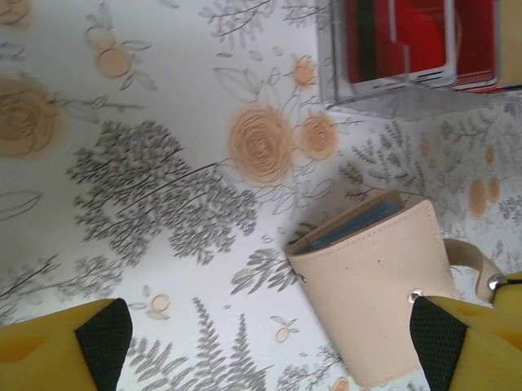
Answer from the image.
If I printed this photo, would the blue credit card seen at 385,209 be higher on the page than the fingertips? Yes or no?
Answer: yes
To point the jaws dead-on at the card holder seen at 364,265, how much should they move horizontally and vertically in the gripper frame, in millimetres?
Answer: 51 mm to the right / 33 mm down
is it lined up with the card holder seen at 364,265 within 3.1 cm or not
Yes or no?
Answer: no
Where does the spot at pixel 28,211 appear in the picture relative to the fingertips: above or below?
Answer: above
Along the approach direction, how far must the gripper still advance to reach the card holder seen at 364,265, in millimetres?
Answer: 64 mm
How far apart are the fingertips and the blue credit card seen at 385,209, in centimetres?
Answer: 11.0 cm
